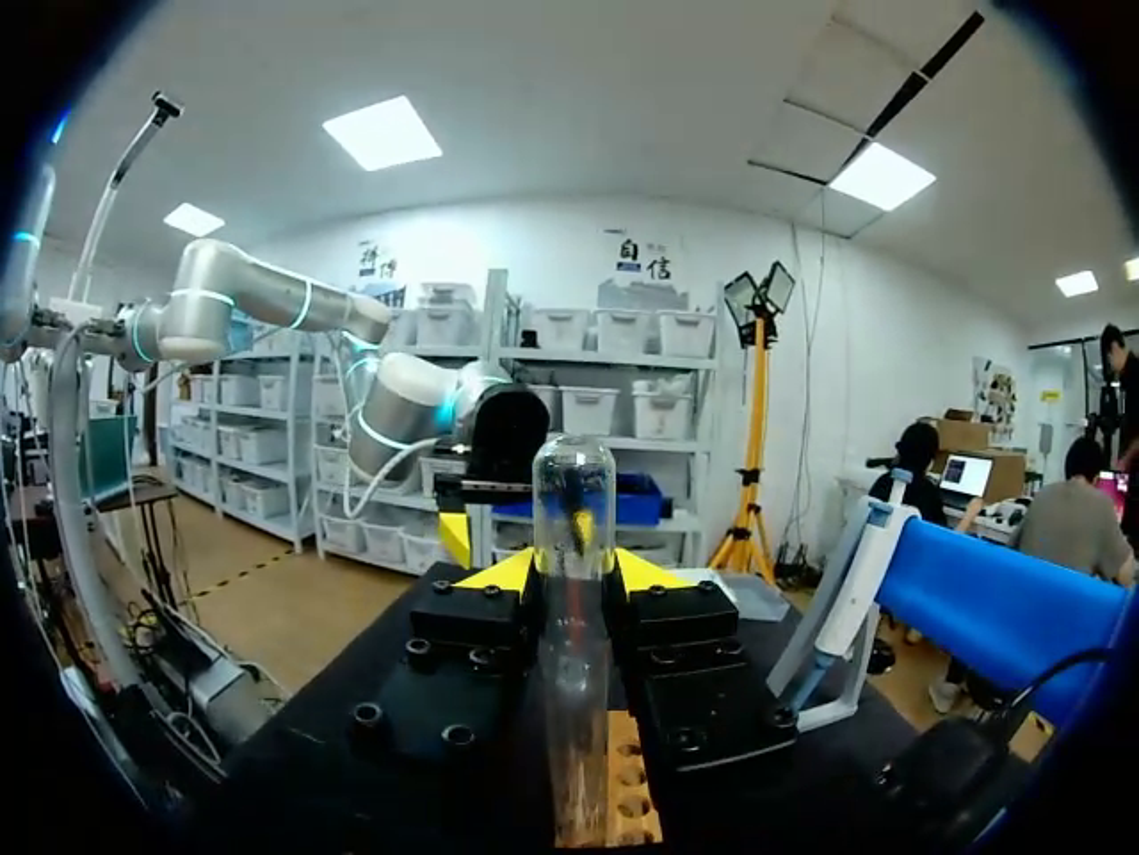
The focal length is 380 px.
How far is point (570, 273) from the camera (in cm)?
238.4
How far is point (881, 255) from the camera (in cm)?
221.0
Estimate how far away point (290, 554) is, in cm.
188.2
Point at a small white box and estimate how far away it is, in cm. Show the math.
Location: (588, 408)
Edges: (563, 409), (613, 412)
Size in the image = √((613 - 563)² + (412 - 409)²) = 50 px
Real size ≈ 24.7 cm
Distance from the camera = focal length × real size / size in the image = 380 × 24.7 / 50 = 187.7 cm
